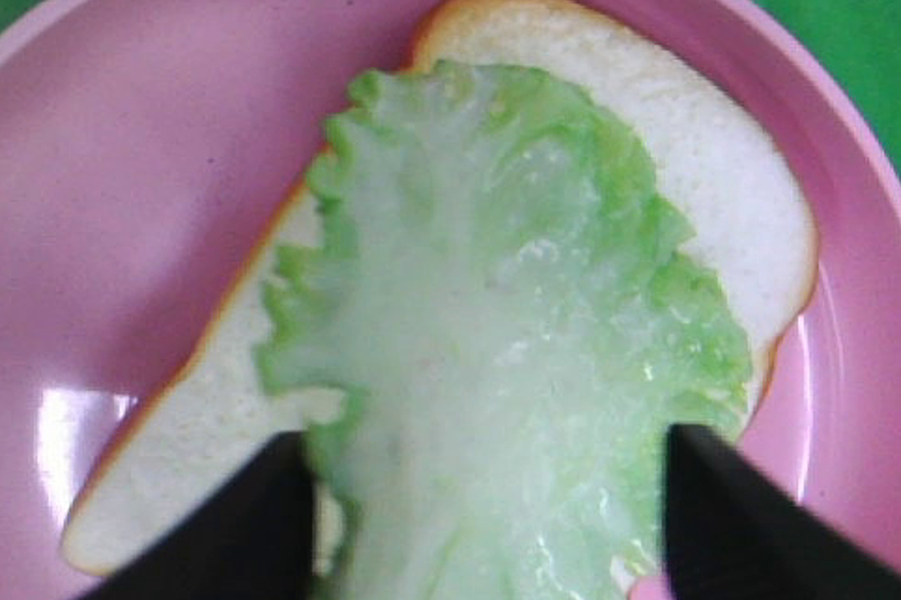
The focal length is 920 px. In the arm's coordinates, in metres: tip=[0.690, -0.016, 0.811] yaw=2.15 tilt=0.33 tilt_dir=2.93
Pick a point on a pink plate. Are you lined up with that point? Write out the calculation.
Pink plate: at (85, 187)
Spot straight below the gripper: (444, 429)
Error right in the image ~ -0.057 m
Error up in the image ~ 0.035 m
Image right, in the arm's axes = (cos(yaw), sin(yaw)) = (cos(2.15), sin(2.15)) = (-0.547, 0.837)
Image up, in the arm's axes = (-sin(yaw), cos(yaw)) = (-0.837, -0.547)
Move = error right * image right + error up * image up = -0.057 * (-0.547, 0.837) + 0.035 * (-0.837, -0.547) = (0.002, -0.067) m
Target = tip + move = (0.690, -0.016) + (0.002, -0.067) = (0.692, -0.083) m
Distance to move = sqrt(0.002**2 + (-0.067)**2) = 0.067 m
Lined up (within 0.02 m)? 0.067 >= 0.02, so no
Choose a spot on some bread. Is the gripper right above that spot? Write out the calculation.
Bread: at (720, 169)
Spot straight below the gripper: (444, 429)
Error right in the image ~ 0.060 m
Error up in the image ~ 0.040 m
Image right, in the arm's axes = (cos(yaw), sin(yaw)) = (cos(2.15), sin(2.15)) = (-0.547, 0.837)
Image up, in the arm's axes = (-sin(yaw), cos(yaw)) = (-0.837, -0.547)
Move = error right * image right + error up * image up = 0.060 * (-0.547, 0.837) + 0.040 * (-0.837, -0.547) = (-0.066, 0.028) m
Target = tip + move = (0.690, -0.016) + (-0.066, 0.028) = (0.624, 0.012) m
Distance to move = sqrt((-0.066)**2 + 0.028**2) = 0.072 m
Lined up (within 0.02 m)? 0.072 >= 0.02, so no
